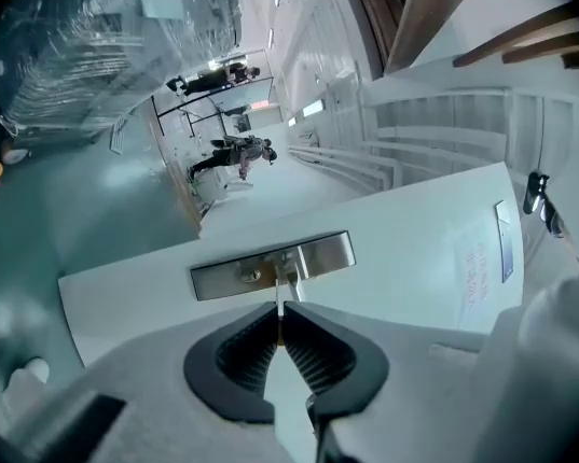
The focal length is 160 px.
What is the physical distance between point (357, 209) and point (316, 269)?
14.3 cm

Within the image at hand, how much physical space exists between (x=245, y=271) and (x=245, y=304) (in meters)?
0.068

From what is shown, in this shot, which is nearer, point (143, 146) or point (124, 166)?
point (124, 166)

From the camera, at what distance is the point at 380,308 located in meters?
0.304

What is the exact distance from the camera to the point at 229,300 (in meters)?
0.298

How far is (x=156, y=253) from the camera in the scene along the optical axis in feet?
0.978

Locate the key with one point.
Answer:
(279, 295)

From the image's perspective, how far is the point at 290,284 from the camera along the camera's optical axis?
292mm

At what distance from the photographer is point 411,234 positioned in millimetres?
314

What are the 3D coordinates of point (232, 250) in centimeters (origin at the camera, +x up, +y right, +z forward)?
(-3.7, -11.0, 30.1)

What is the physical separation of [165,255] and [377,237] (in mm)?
452

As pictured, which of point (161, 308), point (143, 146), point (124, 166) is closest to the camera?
point (161, 308)

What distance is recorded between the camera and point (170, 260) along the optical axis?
300mm

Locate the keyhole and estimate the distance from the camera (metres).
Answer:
[250,272], 0.295 metres

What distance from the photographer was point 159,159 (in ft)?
4.103

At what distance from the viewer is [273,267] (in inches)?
11.67

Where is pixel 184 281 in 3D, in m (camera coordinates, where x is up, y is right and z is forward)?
(-0.110, -0.220, 0.299)

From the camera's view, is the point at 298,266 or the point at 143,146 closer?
the point at 298,266

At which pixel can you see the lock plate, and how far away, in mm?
[326, 255], 301 mm
